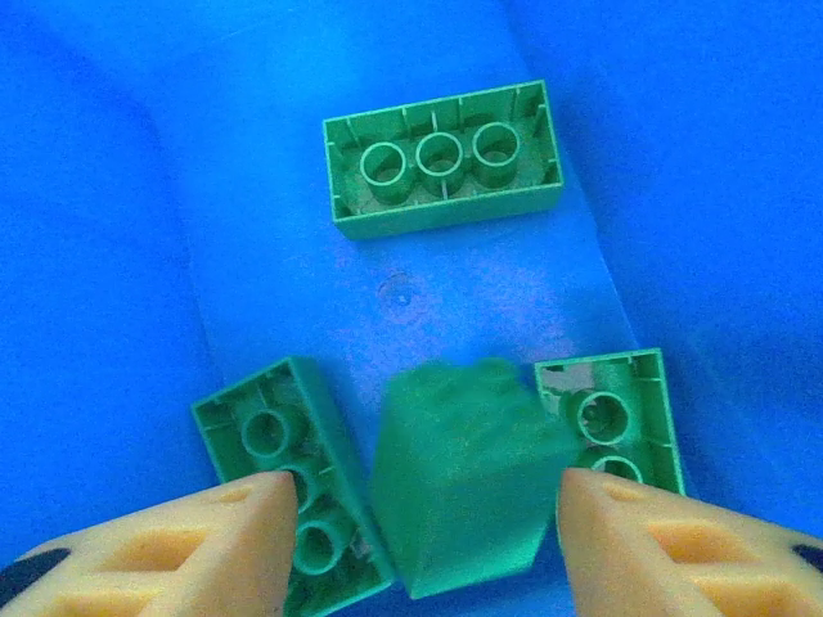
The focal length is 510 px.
Is it wrong to say the small green plastic brick at column 470, row 157 isn't to the right of the green lego at column 610, row 397?
no

Shifting my gaze from the green lego at column 610, row 397 to the small green plastic brick at column 470, row 157 in this shot, do my eyes move left or right?
left

